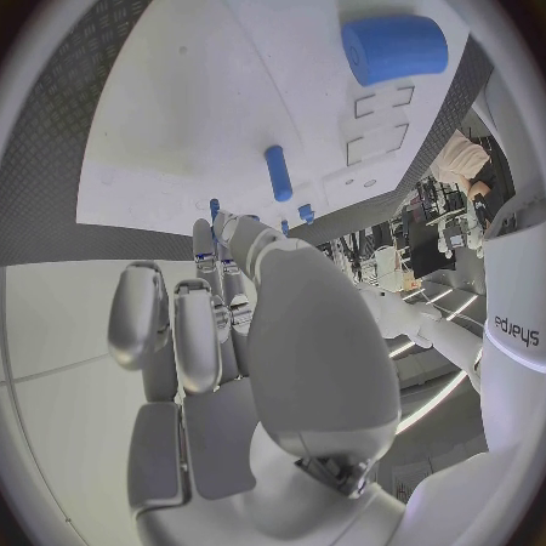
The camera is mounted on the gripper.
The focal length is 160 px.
Between the surface at (348, 181) and the surface at (360, 130), the nearer to the camera turns out to be the surface at (360, 130).
Looking at the surface at (339, 151) and the surface at (248, 130), what sits nearer the lens is the surface at (248, 130).
The z-distance from the camera to the surface at (278, 205) is 10.3 inches.
From the surface at (348, 181) to the surface at (339, 151) it is 3.1 inches.
